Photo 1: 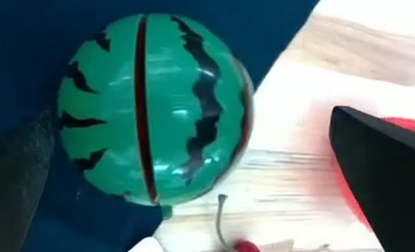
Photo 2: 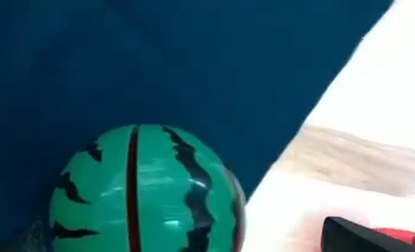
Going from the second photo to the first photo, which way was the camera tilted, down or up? down
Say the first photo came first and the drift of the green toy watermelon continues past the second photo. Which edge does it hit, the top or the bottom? the bottom
